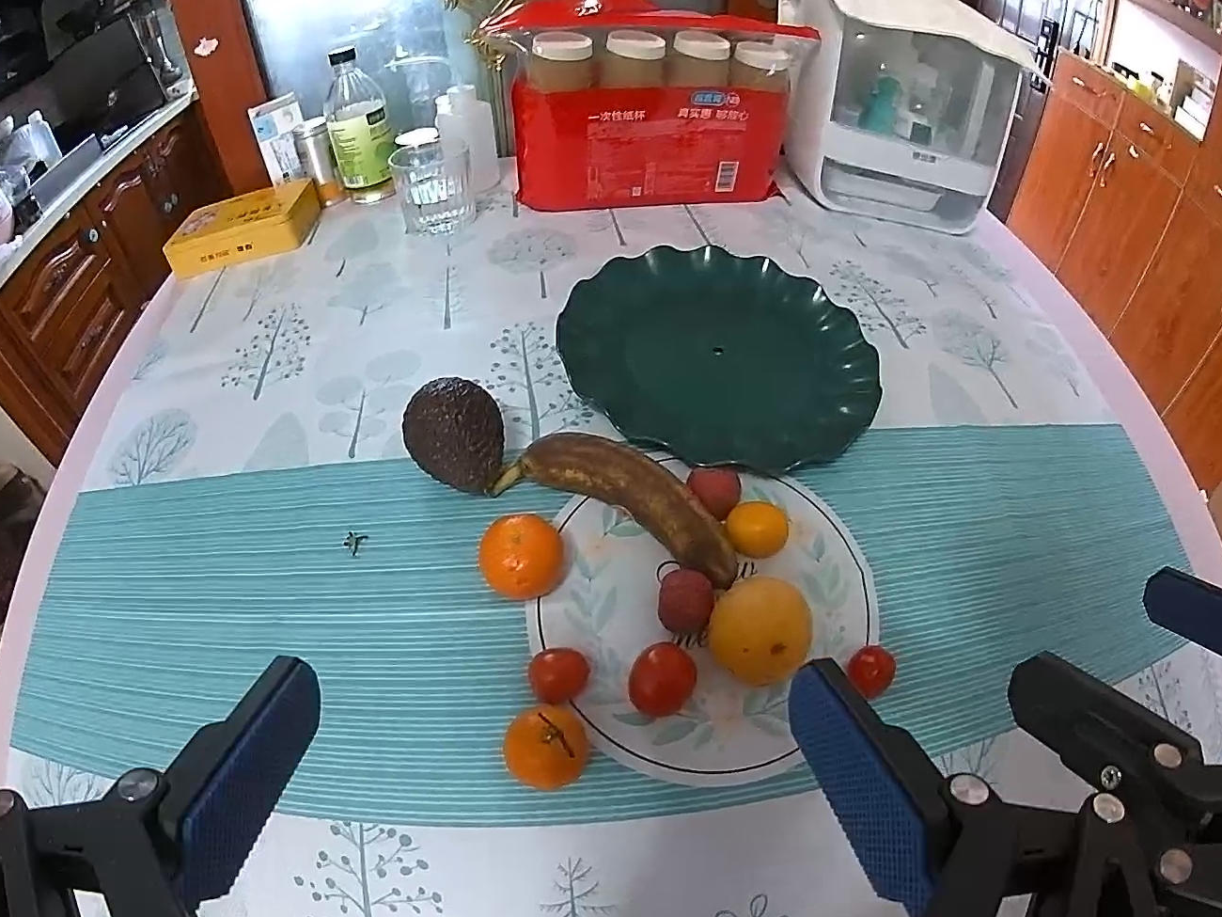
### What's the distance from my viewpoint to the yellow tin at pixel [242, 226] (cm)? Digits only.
52.9

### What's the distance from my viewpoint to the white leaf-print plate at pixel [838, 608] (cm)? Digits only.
30.1

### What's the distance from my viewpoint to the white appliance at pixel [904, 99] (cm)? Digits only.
42.5

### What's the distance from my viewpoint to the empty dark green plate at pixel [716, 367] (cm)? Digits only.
40.4

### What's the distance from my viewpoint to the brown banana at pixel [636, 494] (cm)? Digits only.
31.8

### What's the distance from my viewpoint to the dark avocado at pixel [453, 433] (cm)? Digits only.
32.4

